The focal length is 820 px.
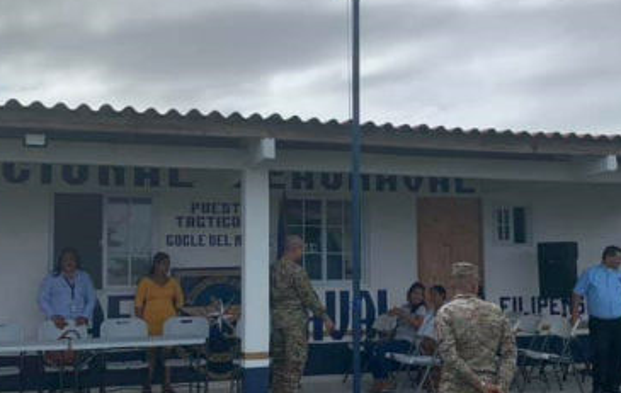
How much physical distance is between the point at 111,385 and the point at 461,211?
4790 millimetres

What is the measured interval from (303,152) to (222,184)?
2.15 m

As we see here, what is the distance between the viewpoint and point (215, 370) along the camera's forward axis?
926cm

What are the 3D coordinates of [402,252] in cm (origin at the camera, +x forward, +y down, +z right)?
(1033, 71, 116)

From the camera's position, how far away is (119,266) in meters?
9.47

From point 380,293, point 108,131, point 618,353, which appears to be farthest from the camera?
point 380,293

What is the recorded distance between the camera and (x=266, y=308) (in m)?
7.50

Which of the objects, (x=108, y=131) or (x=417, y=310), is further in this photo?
(x=417, y=310)

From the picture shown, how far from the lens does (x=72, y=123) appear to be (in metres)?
6.65

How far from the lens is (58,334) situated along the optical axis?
308 inches

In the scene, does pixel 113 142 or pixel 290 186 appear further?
pixel 290 186

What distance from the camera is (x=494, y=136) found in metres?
7.73

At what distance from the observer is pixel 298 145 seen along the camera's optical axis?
25.4 ft

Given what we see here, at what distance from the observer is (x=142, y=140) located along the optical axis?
291 inches

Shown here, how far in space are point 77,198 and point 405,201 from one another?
13.0 feet

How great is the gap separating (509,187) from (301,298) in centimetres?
423

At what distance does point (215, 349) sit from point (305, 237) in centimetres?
184

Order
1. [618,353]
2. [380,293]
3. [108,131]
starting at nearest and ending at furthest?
[108,131]
[618,353]
[380,293]

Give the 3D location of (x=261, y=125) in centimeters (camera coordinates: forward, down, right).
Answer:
(710, -61, -42)

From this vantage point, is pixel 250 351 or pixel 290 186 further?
pixel 290 186

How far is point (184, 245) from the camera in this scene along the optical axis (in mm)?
9601

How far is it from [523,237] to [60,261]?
5909mm

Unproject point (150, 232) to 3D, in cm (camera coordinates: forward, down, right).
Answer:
(957, 41, -184)
